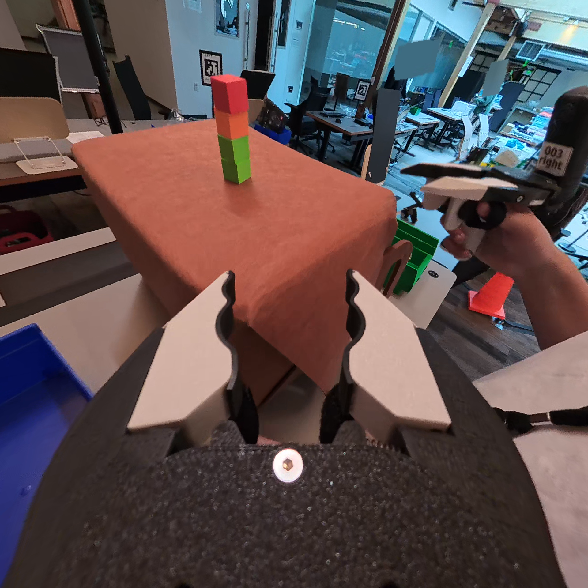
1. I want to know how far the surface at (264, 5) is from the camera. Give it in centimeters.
roughly 418 centimetres
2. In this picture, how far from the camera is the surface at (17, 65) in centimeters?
roughly 102 centimetres
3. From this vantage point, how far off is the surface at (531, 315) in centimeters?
roughly 34 centimetres
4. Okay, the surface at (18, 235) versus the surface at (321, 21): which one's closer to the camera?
the surface at (18, 235)
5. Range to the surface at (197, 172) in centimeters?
roughly 32 centimetres
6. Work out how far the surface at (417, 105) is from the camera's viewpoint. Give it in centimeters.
roughly 499 centimetres
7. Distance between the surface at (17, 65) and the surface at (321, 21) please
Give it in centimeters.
roughly 619 centimetres
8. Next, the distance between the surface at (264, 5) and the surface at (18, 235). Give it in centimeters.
roughly 540 centimetres
